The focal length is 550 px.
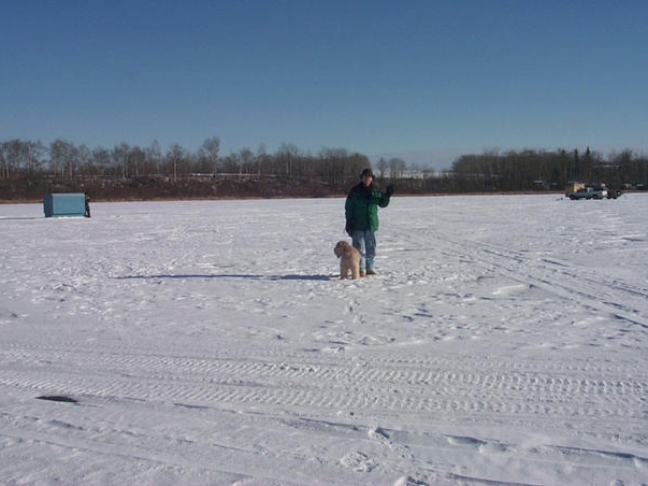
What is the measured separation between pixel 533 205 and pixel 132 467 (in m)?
41.4

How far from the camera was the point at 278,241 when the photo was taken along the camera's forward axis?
17030mm

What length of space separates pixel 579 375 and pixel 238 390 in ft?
9.37

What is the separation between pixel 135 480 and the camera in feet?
10.2

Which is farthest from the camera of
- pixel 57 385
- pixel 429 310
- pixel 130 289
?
pixel 130 289

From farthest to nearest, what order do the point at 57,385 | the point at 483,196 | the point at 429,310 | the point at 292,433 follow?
the point at 483,196 > the point at 429,310 > the point at 57,385 > the point at 292,433

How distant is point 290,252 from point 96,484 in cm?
1111

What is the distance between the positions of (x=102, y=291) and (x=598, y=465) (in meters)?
7.83

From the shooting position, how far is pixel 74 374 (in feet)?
16.1

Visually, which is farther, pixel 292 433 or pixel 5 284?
pixel 5 284

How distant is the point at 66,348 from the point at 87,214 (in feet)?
97.1

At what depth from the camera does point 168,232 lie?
2090cm

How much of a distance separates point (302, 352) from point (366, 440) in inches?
80.0

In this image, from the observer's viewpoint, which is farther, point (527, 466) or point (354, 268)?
point (354, 268)

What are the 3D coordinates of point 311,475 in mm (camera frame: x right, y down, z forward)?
(-73, 1321, 3123)

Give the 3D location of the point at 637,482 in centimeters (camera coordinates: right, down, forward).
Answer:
(171, 130, 299)

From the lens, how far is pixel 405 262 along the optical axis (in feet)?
38.6

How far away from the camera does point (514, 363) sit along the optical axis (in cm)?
497

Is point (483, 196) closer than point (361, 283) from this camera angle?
No

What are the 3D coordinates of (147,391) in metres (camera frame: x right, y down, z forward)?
(-1.42, 1.20, 4.44)

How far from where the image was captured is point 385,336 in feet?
19.8

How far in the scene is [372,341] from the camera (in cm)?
582

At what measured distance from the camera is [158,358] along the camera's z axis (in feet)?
17.6
